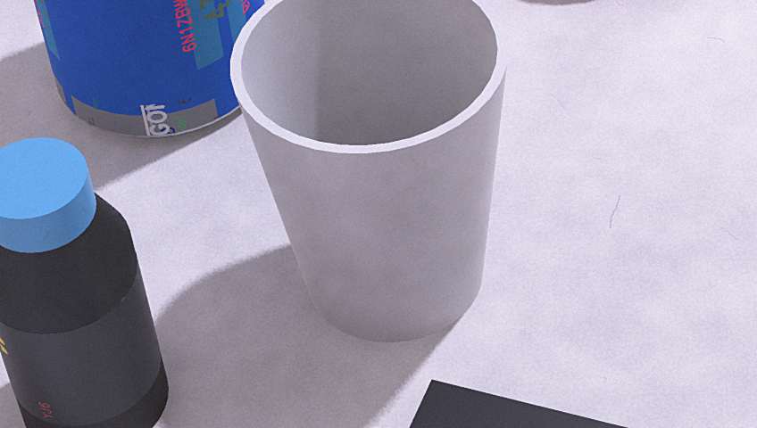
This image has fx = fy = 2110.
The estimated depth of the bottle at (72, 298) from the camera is 56.1 centimetres.
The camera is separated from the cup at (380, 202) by 57.1 centimetres.
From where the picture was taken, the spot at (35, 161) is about 55.9 centimetres away.
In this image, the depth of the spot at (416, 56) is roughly 62.0 centimetres.
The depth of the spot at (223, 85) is 68.6 centimetres.
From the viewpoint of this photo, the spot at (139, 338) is 58.9 centimetres away.
